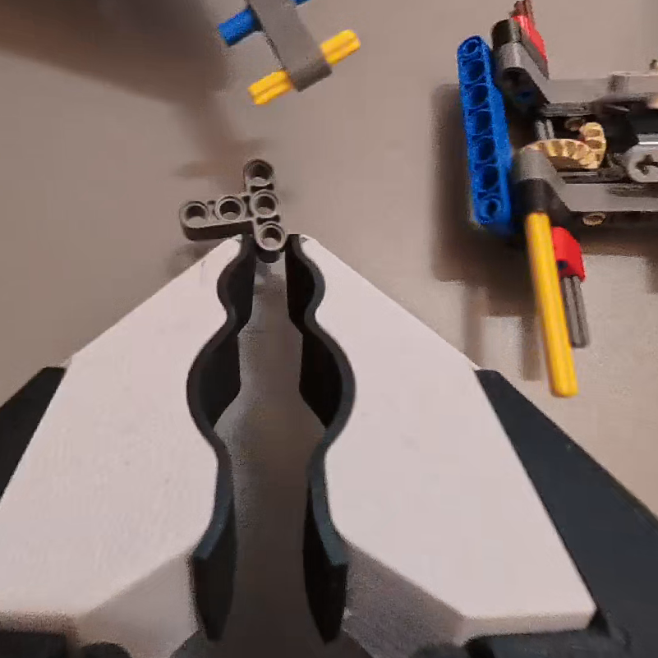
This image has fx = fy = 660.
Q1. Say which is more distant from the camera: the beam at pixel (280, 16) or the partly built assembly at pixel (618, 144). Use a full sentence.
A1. Comparing how far the beam at pixel (280, 16) and the partly built assembly at pixel (618, 144) are from the camera, the farther is the partly built assembly.

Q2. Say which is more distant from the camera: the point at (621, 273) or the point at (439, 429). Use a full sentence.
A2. Comparing how far the point at (621, 273) and the point at (439, 429) are from the camera, the farther is the point at (621, 273).

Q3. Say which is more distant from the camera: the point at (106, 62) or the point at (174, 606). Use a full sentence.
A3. Comparing how far the point at (106, 62) and the point at (174, 606) are from the camera, the farther is the point at (106, 62).

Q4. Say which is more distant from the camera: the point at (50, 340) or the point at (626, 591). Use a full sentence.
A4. Comparing how far the point at (50, 340) and the point at (626, 591) are from the camera, the farther is the point at (50, 340).

